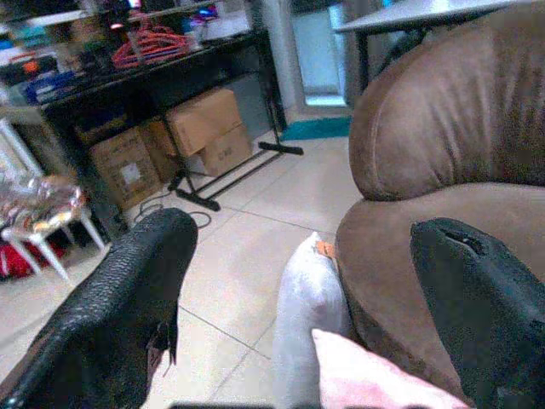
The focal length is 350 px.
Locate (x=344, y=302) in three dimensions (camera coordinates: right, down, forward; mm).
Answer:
(132, 190, 675)

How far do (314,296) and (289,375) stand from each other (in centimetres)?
21.9

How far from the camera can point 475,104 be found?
0.759 m

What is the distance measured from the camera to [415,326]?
1.787ft

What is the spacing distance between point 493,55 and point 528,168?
254 millimetres

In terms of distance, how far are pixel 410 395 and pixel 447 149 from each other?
0.540 metres

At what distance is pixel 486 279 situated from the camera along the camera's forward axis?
0.231 feet

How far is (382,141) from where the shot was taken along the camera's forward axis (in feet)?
2.511

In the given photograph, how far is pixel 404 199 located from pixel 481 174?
0.622 ft

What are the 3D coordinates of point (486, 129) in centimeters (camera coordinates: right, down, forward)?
(46.5, -16.9, 76.5)

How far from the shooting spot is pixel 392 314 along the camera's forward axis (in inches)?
22.88

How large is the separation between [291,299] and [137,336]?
2.173 ft

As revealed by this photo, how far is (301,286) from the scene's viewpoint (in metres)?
0.689

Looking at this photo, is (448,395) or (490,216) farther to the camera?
(490,216)

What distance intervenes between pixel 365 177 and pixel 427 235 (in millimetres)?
740

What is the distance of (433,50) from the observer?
0.780m

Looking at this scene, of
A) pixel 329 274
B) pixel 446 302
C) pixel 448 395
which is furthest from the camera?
pixel 329 274

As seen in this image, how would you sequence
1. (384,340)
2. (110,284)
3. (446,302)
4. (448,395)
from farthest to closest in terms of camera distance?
1. (384,340)
2. (448,395)
3. (446,302)
4. (110,284)

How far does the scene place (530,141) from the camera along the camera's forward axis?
0.731 m

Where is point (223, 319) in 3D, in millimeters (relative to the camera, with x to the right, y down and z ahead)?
(-171, 371, 1122)

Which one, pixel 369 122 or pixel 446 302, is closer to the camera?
pixel 446 302

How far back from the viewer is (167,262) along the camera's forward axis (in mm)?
78

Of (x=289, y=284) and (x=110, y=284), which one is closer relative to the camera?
(x=110, y=284)
